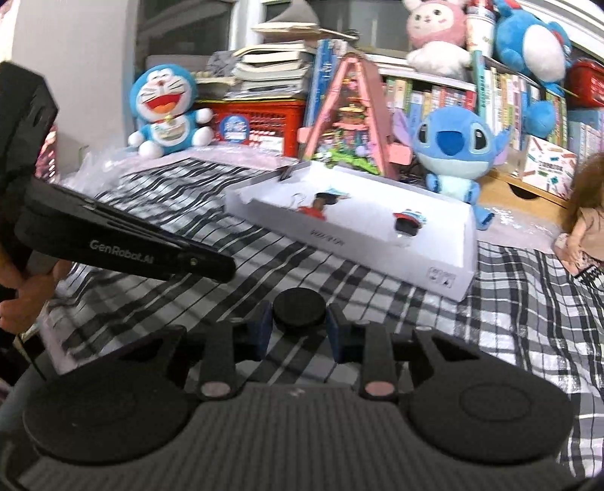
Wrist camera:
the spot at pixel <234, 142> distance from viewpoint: 0.682 m.
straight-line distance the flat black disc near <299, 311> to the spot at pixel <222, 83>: 0.662 m.
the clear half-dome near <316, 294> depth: Not found.
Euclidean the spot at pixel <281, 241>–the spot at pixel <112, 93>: 0.603 m.
